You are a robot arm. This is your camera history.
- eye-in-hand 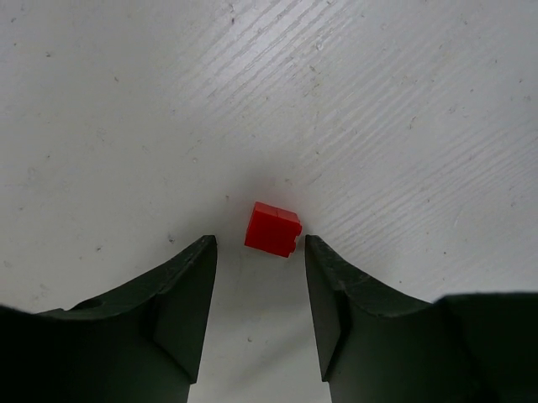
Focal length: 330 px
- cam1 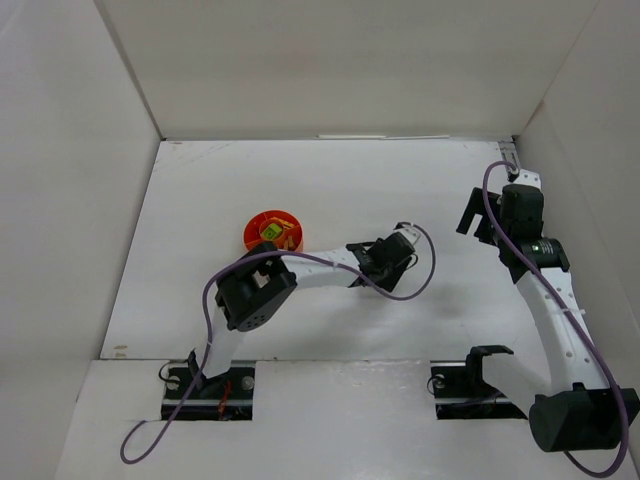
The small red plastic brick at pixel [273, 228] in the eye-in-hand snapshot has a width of 2.0 cm.
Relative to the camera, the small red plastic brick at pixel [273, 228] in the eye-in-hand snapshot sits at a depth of 13.5 cm.
